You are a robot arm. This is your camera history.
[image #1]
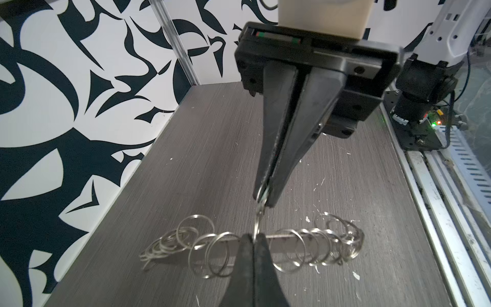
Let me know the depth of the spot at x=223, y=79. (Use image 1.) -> 82.6 centimeters
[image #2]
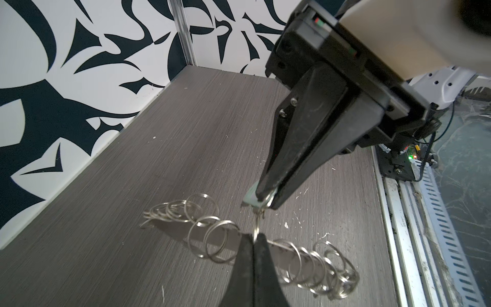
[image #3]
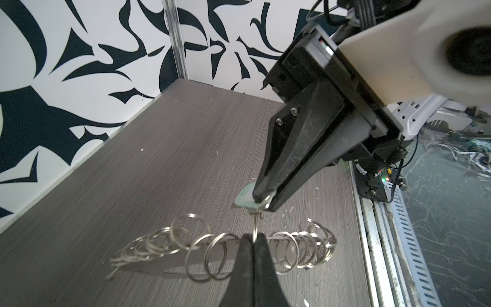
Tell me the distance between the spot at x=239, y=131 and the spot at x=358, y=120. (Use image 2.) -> 43.0 centimeters
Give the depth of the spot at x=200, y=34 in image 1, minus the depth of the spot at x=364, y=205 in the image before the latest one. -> 32.3 centimeters
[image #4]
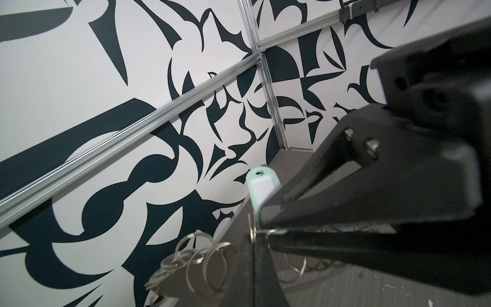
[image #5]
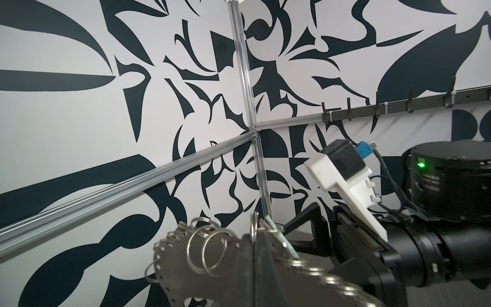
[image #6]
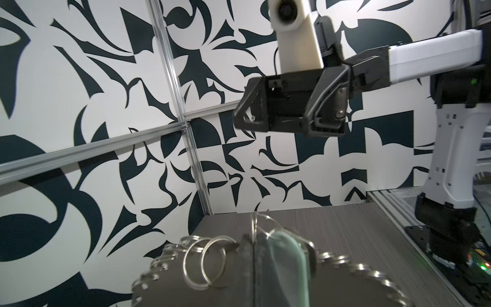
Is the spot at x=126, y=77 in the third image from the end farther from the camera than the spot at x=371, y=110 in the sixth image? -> No
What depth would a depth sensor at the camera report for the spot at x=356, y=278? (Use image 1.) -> 27.5 centimeters
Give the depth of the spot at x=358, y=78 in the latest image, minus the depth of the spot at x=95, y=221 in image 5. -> -8.5 centimeters
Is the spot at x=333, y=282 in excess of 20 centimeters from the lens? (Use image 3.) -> Yes
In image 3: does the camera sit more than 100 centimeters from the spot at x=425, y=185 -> No
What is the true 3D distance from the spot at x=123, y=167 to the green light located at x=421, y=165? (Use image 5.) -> 50.0 centimeters
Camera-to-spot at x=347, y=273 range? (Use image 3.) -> 34.0 centimeters
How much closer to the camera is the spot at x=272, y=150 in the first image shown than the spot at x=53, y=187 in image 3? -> 30.0 centimeters
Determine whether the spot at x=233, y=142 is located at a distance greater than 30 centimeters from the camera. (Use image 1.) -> Yes
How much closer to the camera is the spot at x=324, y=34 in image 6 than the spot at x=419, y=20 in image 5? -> 21.7 centimeters
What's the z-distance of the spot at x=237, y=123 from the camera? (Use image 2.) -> 53.5 centimeters
